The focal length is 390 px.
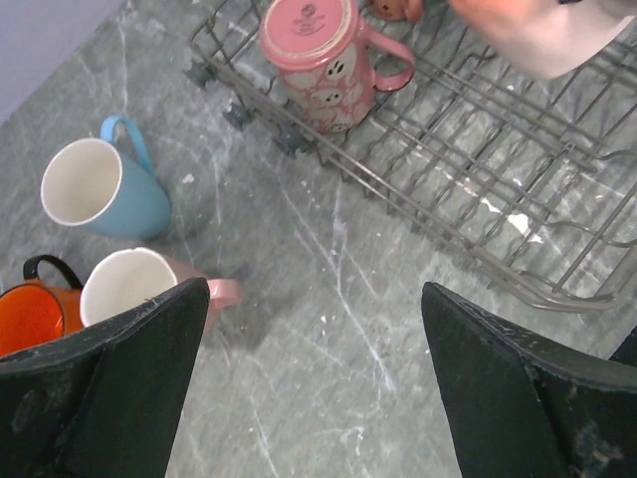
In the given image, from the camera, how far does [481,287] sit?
366 mm

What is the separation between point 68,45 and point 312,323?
48.8 centimetres

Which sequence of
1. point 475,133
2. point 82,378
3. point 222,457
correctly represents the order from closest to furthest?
point 82,378 → point 222,457 → point 475,133

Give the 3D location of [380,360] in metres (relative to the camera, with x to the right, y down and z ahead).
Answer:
(0.060, 0.112, 0.367)

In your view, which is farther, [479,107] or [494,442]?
[479,107]

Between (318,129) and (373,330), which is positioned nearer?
(373,330)

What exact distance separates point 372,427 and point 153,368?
0.302m

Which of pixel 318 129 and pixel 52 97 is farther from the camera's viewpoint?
pixel 52 97

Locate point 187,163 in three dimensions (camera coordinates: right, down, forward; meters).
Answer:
(-0.150, -0.090, 0.451)

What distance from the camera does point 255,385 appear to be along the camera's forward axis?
1.248 ft

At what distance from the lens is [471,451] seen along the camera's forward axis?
0.104 meters

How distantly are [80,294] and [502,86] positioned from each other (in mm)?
482

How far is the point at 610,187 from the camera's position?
1.204 feet

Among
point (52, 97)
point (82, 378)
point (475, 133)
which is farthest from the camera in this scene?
point (52, 97)

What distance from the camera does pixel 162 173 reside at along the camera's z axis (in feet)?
1.486

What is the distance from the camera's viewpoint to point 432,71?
1.396 ft

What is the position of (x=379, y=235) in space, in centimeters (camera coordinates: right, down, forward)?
(6.3, -0.6, 39.4)

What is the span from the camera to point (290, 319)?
1.279 ft

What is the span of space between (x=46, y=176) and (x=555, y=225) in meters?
0.474

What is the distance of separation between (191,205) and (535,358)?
410 millimetres

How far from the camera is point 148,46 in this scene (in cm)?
50.1

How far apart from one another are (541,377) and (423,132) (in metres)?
0.370

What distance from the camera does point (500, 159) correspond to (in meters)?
0.391
